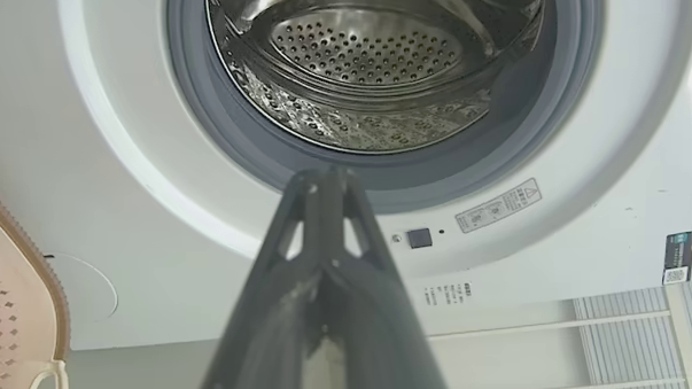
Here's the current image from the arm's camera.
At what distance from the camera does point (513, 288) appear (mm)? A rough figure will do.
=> 579 mm
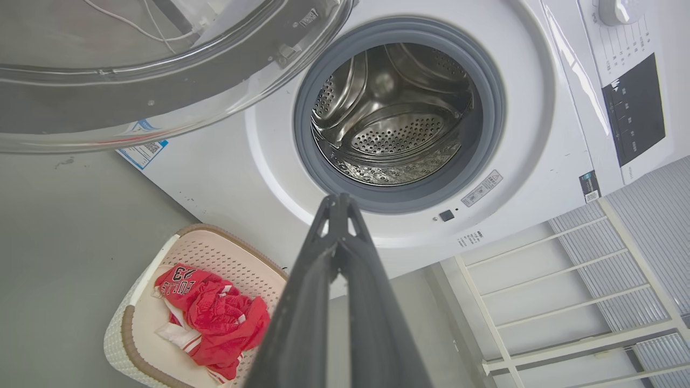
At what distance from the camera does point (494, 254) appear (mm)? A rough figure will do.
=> 1778 mm
